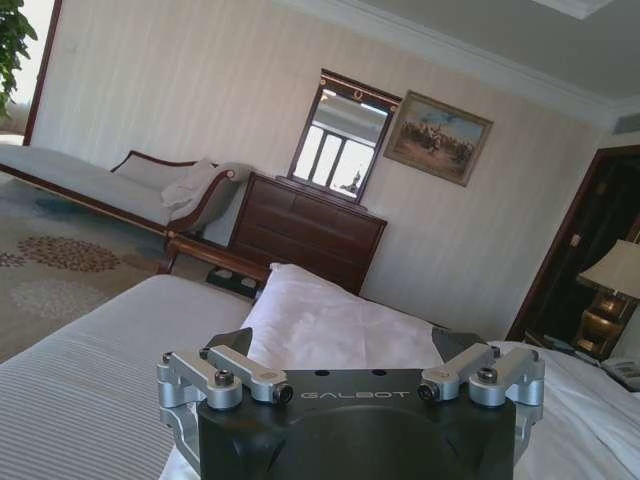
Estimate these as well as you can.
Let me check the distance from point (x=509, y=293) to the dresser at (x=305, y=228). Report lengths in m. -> Estimated: 2.053 m.
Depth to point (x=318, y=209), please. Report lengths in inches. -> Its depth is about 124.3 in.
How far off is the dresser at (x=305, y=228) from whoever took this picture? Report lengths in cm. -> That's 318.9 cm.
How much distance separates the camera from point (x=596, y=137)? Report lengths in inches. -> I'd say 135.5 in.
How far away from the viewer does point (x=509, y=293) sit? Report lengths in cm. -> That's 370.4 cm.
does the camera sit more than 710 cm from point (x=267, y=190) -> no
